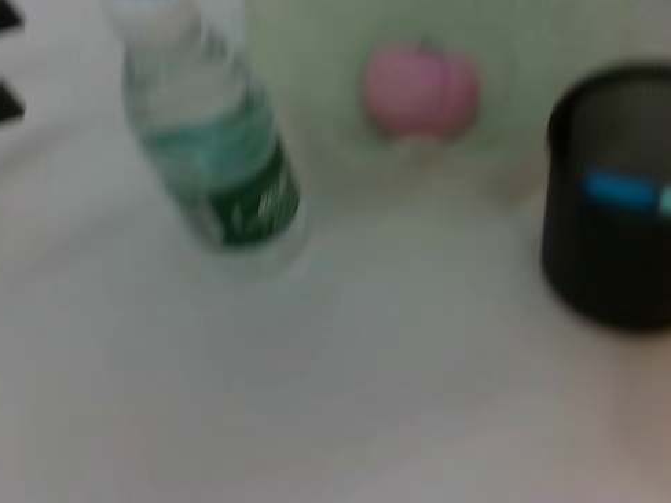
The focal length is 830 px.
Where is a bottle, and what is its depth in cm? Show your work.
Position in the image: (197, 107)
Endpoints: (145, 149), (258, 84)
Size in the image = sqrt((258 - 145)^2 + (149 - 84)^2) = 130 px
Actual size: about 5.4 cm
Depth = focal length * actual size / size in the image = 830 * 5.4 / 130 = 34.5 cm
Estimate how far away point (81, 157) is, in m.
0.49
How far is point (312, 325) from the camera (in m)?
0.40
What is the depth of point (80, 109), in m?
0.52
